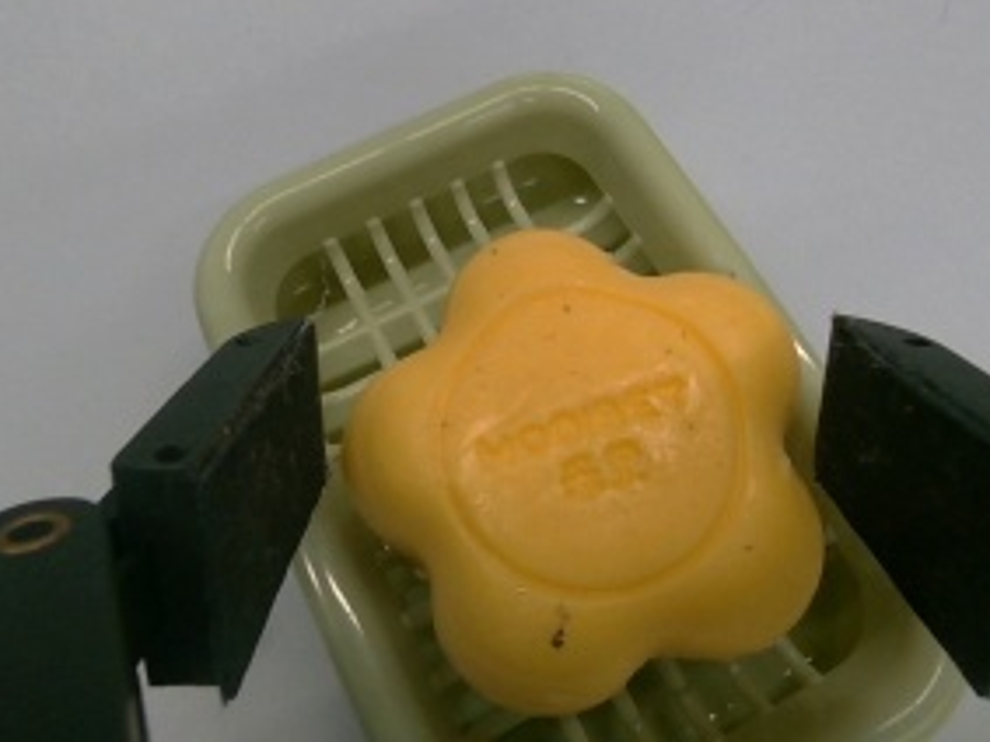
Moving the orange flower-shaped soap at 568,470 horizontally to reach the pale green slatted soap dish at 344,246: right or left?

left

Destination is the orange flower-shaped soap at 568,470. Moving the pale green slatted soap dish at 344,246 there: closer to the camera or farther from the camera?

closer

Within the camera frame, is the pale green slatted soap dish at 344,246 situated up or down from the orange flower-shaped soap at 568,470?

up

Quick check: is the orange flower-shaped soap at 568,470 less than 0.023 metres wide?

nope

